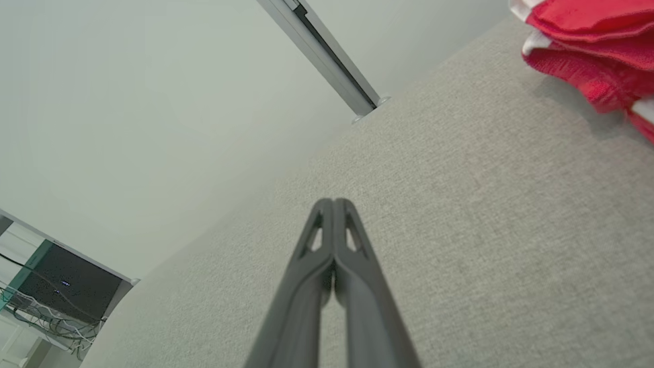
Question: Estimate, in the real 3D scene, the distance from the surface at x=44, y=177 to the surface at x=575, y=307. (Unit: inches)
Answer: 44.9

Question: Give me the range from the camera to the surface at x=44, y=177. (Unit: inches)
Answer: 34.6

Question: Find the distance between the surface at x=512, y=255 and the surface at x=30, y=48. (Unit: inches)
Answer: 35.8

